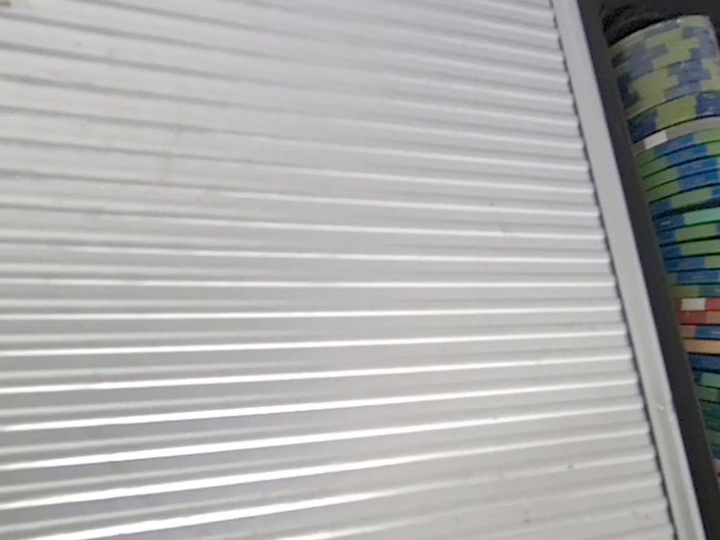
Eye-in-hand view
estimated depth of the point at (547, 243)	17cm
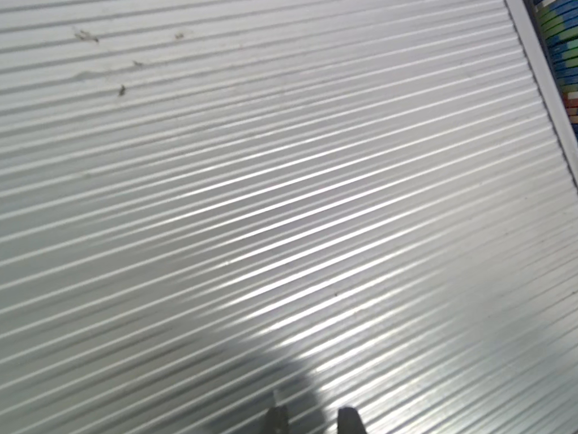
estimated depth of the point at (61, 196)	9cm
